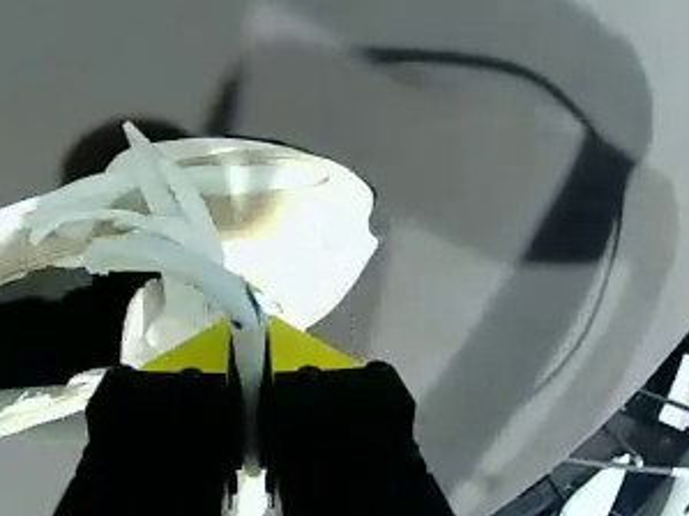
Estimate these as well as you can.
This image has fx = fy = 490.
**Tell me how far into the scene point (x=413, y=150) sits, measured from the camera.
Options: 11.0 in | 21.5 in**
11.0 in

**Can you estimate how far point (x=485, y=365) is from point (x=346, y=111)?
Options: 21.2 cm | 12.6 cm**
21.2 cm

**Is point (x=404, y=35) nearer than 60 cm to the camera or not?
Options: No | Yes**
Yes

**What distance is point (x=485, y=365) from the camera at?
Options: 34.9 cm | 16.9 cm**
34.9 cm

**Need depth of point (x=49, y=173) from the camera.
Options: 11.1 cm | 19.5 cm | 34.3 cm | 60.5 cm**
19.5 cm

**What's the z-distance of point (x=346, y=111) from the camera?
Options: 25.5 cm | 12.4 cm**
25.5 cm

